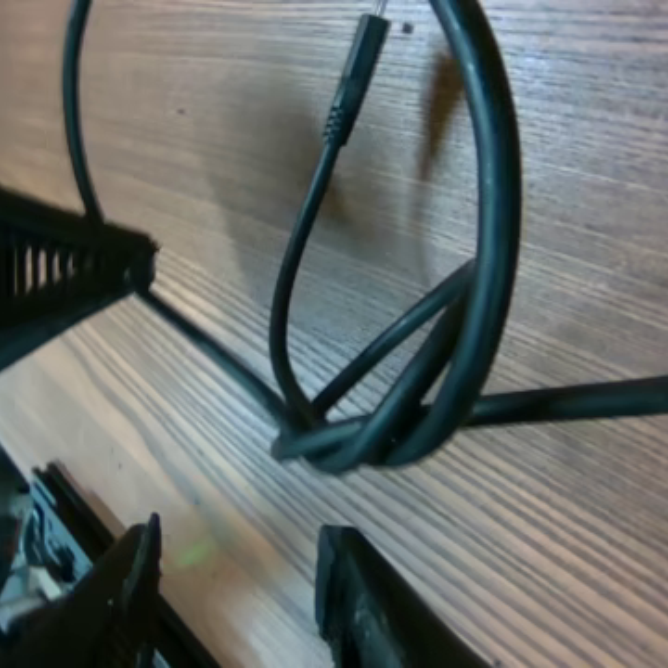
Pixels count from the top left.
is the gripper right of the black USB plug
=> Nope.
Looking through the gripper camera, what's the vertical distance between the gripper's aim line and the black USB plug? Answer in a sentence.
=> That's 8.1 centimetres up, gripper frame.
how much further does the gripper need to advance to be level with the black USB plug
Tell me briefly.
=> 14.4 centimetres in the pointing direction.
